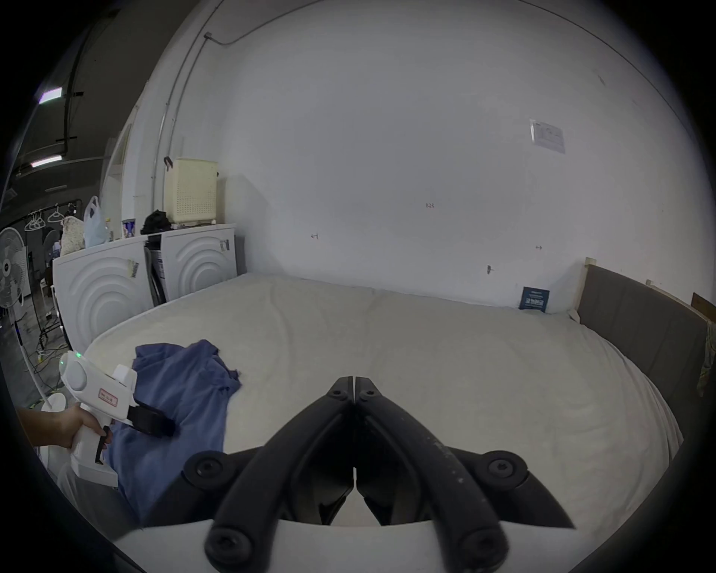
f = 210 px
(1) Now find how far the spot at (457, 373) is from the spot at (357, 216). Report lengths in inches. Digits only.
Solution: 35.7
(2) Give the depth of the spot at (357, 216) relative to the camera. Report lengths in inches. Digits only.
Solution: 43.2
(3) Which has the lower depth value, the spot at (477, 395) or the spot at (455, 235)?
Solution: spot at (477, 395)
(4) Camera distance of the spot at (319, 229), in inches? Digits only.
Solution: 46.9
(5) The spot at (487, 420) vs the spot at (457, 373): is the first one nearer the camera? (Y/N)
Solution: Y
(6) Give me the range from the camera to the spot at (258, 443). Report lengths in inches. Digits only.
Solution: 10.4
